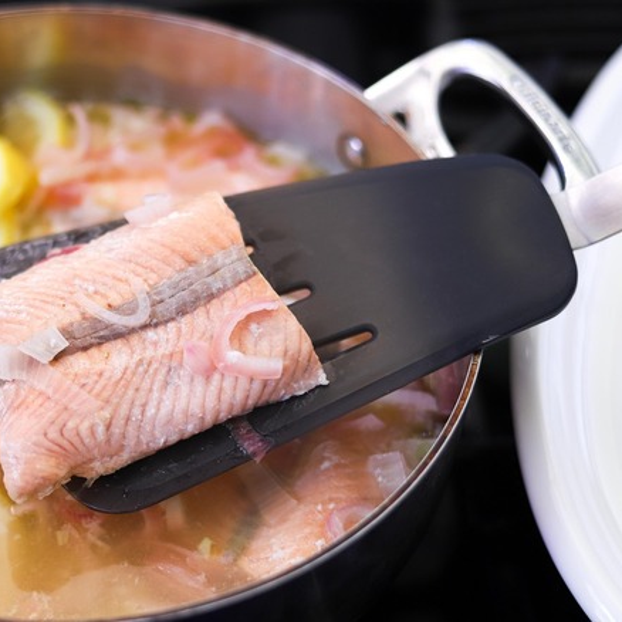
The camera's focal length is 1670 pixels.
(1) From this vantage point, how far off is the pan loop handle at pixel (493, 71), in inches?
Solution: 22.7 in.
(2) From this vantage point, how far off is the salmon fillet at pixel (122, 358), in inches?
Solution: 19.8 in.
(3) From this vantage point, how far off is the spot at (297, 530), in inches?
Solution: 20.4 in.
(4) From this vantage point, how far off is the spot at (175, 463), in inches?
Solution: 20.1 in.
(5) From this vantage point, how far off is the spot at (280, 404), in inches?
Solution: 20.4 in.
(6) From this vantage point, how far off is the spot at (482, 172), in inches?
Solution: 21.3 in.
